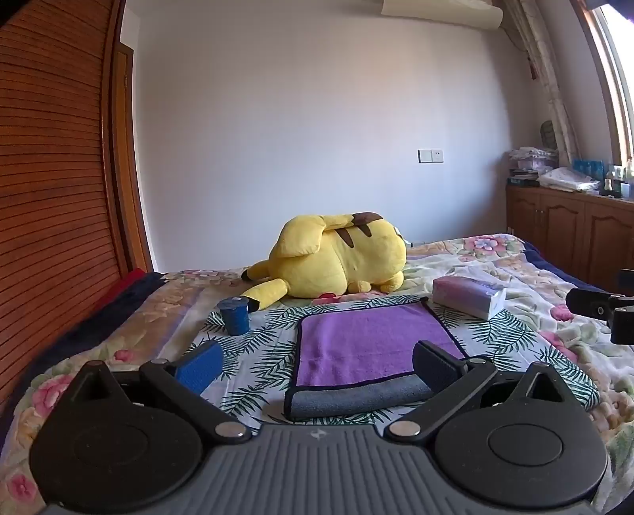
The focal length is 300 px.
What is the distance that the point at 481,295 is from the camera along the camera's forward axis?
53.3 centimetres

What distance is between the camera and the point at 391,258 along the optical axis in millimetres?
788

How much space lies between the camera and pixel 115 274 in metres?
0.797

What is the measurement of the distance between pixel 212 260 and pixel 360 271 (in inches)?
53.47

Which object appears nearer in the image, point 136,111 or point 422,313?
point 422,313

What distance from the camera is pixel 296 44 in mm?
1451

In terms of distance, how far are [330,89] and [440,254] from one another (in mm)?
1239

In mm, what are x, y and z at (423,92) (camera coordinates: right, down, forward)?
(661, -1163, 1548)

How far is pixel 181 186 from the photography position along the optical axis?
171.6 cm

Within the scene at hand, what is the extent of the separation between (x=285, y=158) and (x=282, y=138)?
131 mm

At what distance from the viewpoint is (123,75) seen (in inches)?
51.73

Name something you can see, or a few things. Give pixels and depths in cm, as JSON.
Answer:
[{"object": "yellow plush toy", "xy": [337, 258], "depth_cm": 79.0}, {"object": "leaf-print cloth", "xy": [262, 353], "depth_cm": 52.0}, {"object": "blue cup", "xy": [235, 316], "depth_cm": 57.6}, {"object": "floral bedspread", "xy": [535, 277], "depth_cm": 73.6}, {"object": "tissue pack", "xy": [468, 295], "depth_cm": 56.2}, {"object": "grey underside", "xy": [357, 400], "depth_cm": 36.0}]

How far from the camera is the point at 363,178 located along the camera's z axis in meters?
1.723

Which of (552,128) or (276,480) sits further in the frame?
(552,128)

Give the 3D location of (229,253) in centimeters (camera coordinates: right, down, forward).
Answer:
(-59.6, -13.7, 185.9)

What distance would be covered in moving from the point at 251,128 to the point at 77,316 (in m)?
1.466

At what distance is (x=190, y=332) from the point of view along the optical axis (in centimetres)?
62.9

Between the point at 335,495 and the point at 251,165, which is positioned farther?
the point at 251,165
